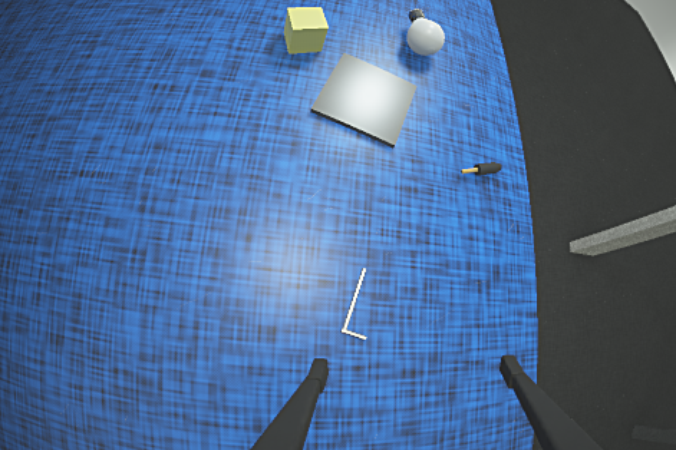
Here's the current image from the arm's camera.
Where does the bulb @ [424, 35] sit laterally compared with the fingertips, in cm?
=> 2.0 cm to the right.
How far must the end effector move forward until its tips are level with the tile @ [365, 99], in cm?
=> ~16.5 cm.
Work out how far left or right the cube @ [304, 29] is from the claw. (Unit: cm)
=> 8.5 cm to the left.
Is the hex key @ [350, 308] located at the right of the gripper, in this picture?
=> No.
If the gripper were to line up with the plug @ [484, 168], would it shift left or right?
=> Right.
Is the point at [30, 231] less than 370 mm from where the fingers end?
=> Yes.
